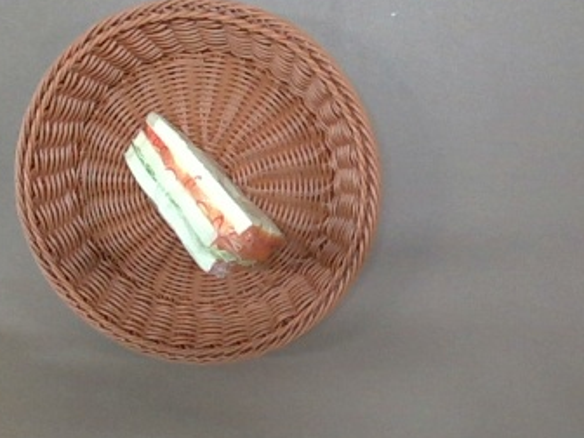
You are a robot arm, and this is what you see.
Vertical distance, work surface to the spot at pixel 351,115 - 5.5cm.
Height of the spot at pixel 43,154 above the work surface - 4.2cm.
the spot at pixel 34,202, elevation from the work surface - 4.9cm.
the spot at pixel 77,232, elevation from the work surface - 1.8cm.
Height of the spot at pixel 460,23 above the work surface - 0.0cm.
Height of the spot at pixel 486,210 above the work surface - 0.0cm.
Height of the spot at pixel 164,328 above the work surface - 3.4cm.
